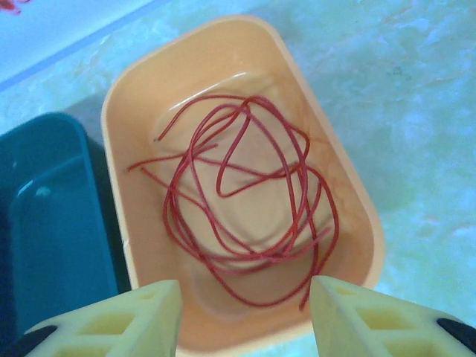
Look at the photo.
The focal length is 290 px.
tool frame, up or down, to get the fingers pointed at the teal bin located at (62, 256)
down
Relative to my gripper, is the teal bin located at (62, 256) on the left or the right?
left
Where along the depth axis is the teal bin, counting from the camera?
292 mm
